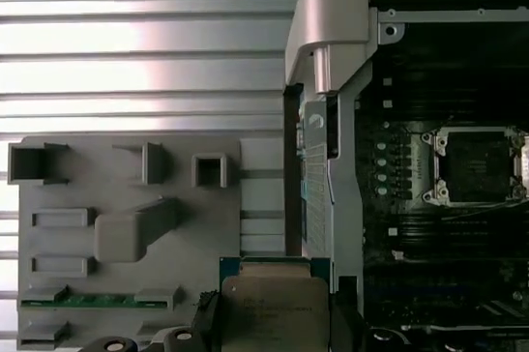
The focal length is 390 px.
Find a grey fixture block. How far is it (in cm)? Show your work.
Location: (33, 163)
Opposite edges: (9, 164), (57, 164)
Span in pixels = 57 - 9 = 48 px
Physical span ~ 4.5 cm
Depth = focal length * physical span / span in pixels = 390 * 4.5 / 48 = 36.6 cm
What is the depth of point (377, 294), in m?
0.35
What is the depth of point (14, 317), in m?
0.38
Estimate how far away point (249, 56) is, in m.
0.39
